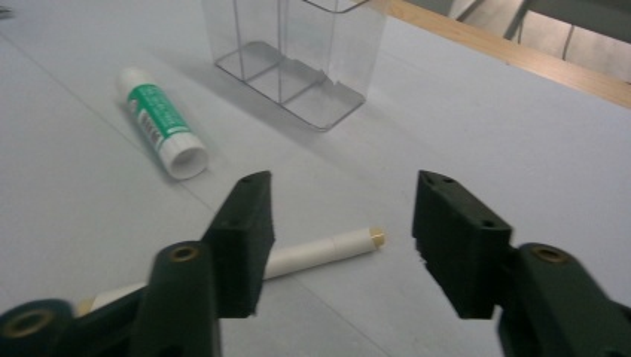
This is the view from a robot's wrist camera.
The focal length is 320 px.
The white pen near 298,258 is at a depth of 16.2 cm.
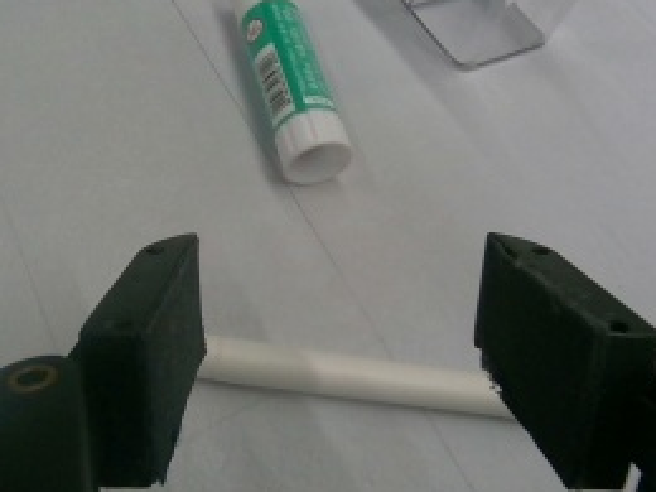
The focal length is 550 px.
The point at 283,440 is at a depth of 16.1 cm.
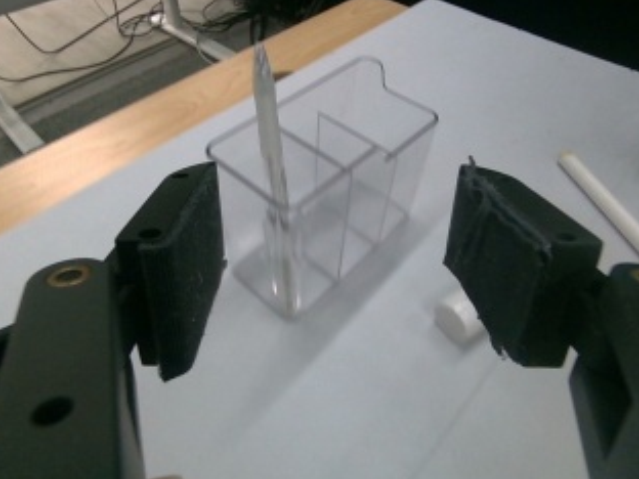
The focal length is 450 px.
The organizer near 324,199 is at a depth of 20.7 cm.
